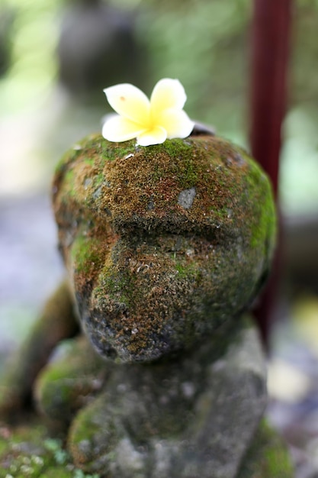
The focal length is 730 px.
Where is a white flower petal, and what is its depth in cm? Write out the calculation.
Location: (129, 102)
Edge pixels: (109, 87), (149, 117)
Apparent size = √((149 − 109)² + (117 − 87)²) = 50 px
Actual size ≈ 4.1 cm
Depth = focal length × actual size ÷ apparent size = 730 × 4.1 ÷ 50 = 59.9 cm
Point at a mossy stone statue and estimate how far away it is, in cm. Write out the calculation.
Location: (162, 240)
Edge pixels: (96, 347), (223, 140)
Apparent size = √((223 − 96)² + (347 − 140)²) = 243 px
Actual size ≈ 19.8 cm
Depth = focal length × actual size ÷ apparent size = 730 × 19.8 ÷ 243 = 59.5 cm
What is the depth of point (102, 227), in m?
0.617
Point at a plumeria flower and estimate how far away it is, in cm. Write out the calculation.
Location: (147, 113)
Edge pixels: (109, 117), (183, 111)
Apparent size = √((183 − 109)² + (117 − 111)²) = 74 px
Actual size ≈ 6.1 cm
Depth = focal length × actual size ÷ apparent size = 730 × 6.1 ÷ 74 = 60.2 cm
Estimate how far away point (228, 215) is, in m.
0.596
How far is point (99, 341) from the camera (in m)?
0.621
